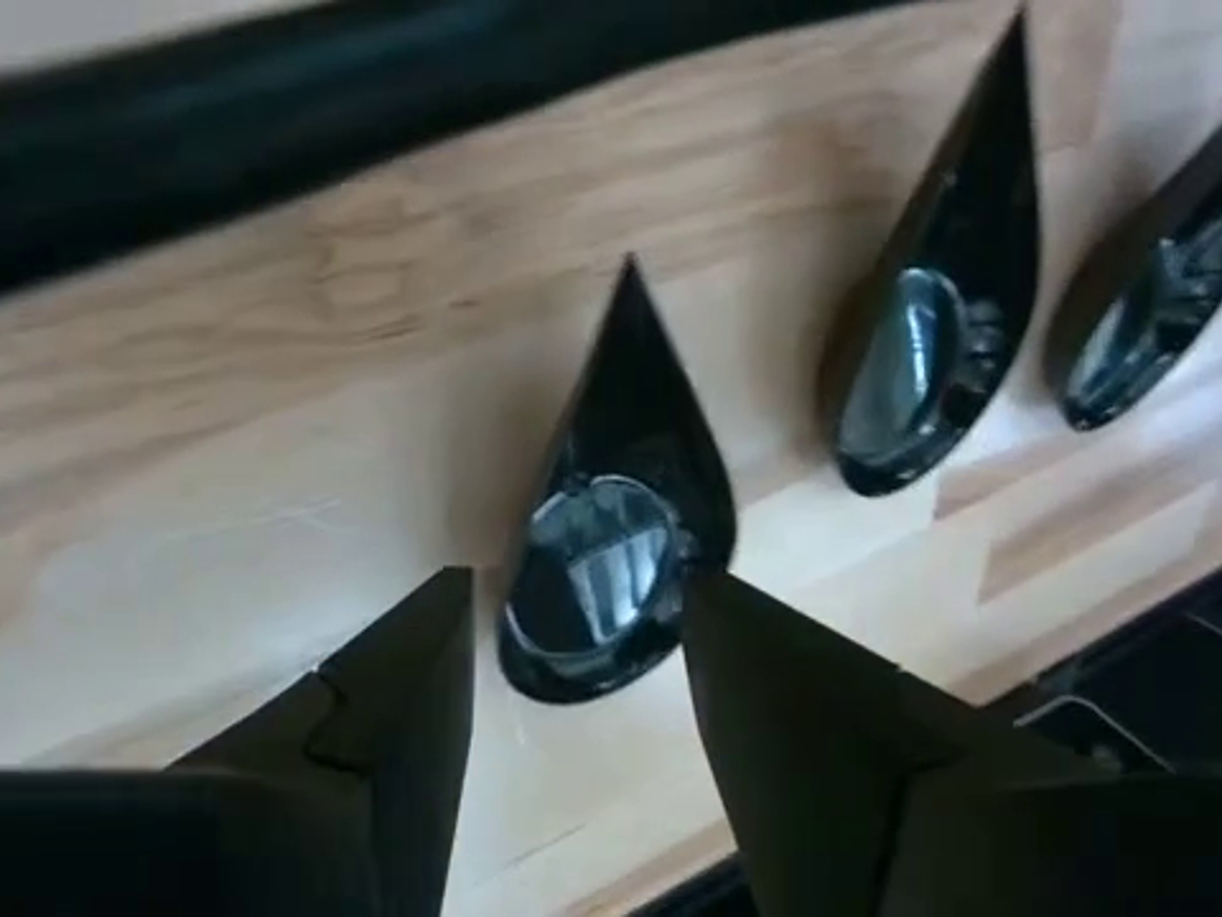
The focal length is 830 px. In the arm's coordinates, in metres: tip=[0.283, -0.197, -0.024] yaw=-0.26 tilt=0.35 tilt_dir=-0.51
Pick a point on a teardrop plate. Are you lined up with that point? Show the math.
Teardrop plate: pixel (609, 520)
Where the gripper would land: (520, 522)
Error right in the image ≈ 0.016 m
Error up in the image ≈ -0.003 m
Image right, in the arm's axes = (cos(yaw), sin(yaw)) = (cos(-0.26), sin(-0.26)) = (0.966, -0.257)
Image up, in the arm's axes = (-sin(yaw), cos(yaw)) = (0.257, 0.966)
Move = error right × image right + error up × image up = 0.016 × (0.966, -0.257) + (-0.003) × (0.257, 0.966) = (0.015, -0.007) m
Target = tip + move = (0.283, -0.197) + (0.015, -0.007) = (0.298, -0.204) m
Distance to move = √(0.015² + (-0.007)²) = 0.017 m
Lined up (within 0.02 m)? 0.017 < 0.02, so yes
